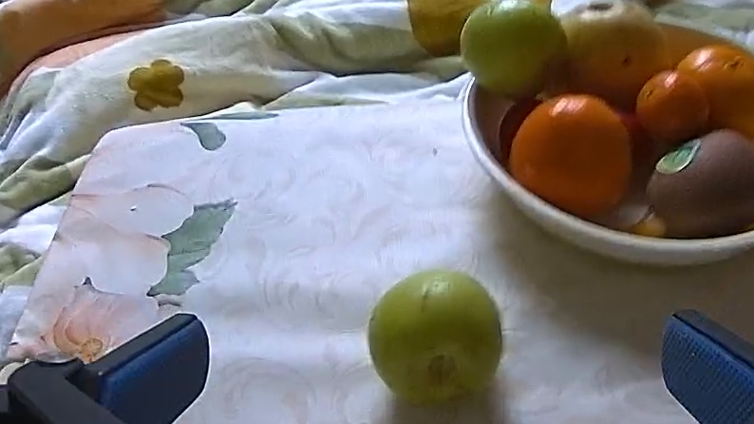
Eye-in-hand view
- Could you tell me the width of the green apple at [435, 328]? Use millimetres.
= 49
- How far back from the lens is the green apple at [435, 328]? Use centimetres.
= 24.6
